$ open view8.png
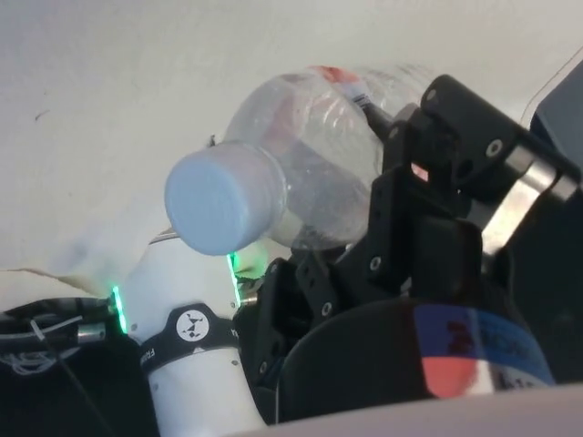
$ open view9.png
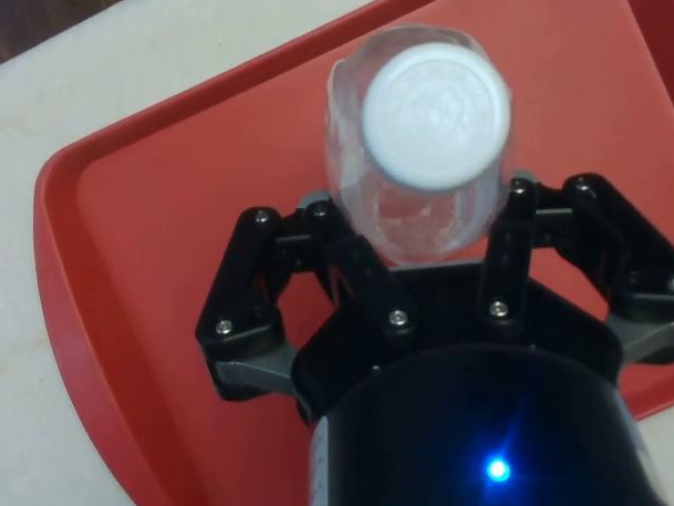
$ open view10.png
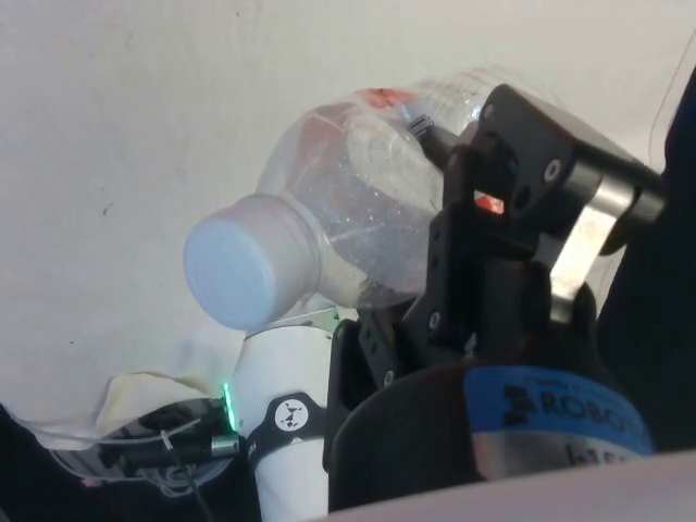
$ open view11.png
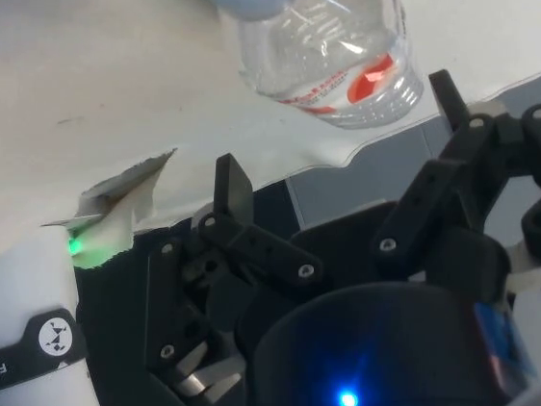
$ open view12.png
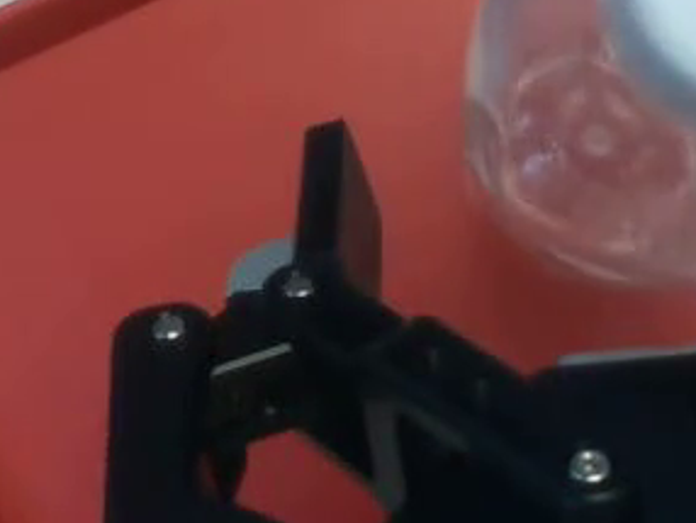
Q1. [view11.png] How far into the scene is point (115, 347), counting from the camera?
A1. 117.9 cm

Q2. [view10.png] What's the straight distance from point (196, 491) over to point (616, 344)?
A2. 69.4 cm

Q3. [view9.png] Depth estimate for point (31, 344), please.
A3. 38.8 cm

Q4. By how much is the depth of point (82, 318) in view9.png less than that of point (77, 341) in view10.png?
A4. 38.8 cm

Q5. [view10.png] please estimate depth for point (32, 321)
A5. 70.2 cm

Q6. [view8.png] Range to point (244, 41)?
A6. 44.6 cm

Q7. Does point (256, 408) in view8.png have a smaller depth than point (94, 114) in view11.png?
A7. no

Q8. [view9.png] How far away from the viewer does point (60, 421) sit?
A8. 38.9 cm

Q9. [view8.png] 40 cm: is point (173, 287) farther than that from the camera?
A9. yes

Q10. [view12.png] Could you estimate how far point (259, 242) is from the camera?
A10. 37.7 cm

